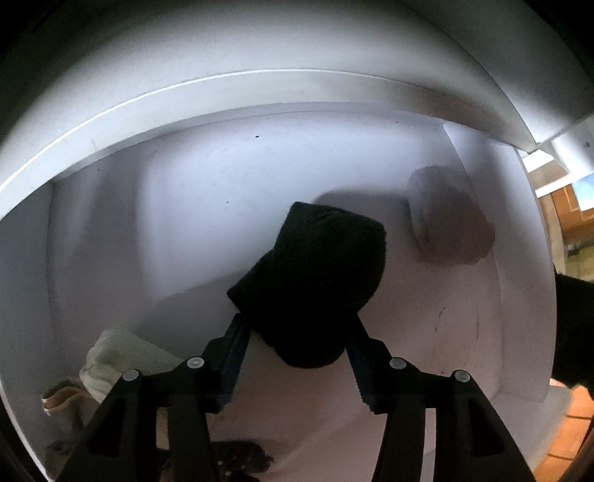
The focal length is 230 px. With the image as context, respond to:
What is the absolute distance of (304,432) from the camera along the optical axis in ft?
0.37

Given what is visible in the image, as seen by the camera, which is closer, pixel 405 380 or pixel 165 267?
pixel 405 380

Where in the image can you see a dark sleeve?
(575, 326)

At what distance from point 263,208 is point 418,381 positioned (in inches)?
4.66

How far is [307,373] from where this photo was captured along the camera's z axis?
12.2cm

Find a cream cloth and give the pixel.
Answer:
(123, 360)

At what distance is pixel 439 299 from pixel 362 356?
0.366 feet

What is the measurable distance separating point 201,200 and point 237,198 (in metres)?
0.02

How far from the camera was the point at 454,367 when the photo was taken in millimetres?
151

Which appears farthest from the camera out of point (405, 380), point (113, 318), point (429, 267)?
point (429, 267)

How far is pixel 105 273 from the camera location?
0.354 ft

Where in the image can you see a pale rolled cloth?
(446,222)

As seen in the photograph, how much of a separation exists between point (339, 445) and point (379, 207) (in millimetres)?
169

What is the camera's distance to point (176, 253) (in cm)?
11.9

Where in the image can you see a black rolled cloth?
[319, 267]

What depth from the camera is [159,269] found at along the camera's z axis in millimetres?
116

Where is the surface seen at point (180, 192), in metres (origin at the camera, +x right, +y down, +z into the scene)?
(-0.071, -0.041, 0.125)

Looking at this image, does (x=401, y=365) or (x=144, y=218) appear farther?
(x=144, y=218)

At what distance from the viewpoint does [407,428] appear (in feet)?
0.14

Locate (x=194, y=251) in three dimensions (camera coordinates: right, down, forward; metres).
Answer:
(-0.057, -0.004, 0.121)

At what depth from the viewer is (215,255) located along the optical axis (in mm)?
123
